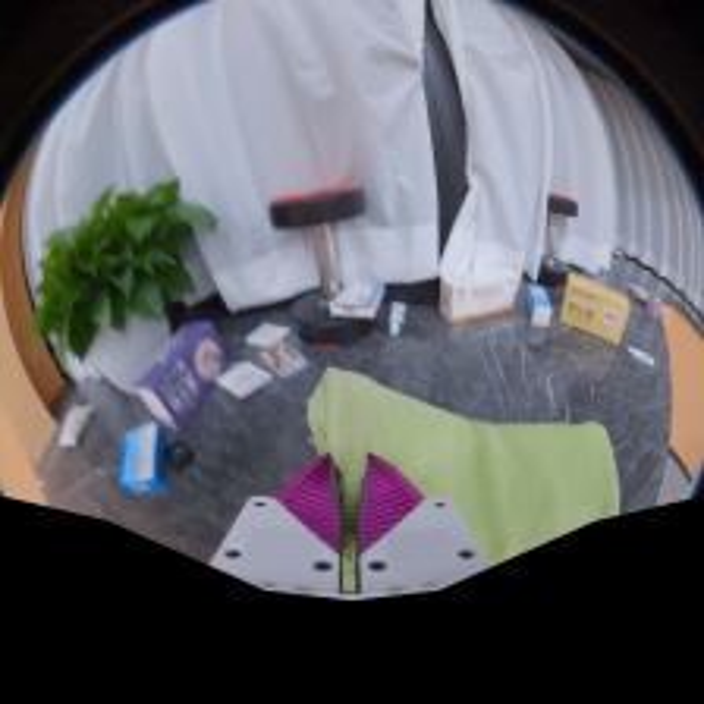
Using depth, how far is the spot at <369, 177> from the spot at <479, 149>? 9.5 inches
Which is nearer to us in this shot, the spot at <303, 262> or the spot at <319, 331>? the spot at <319, 331>
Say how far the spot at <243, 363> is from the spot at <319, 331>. 6.1 inches
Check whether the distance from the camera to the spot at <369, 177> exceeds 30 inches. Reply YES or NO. NO
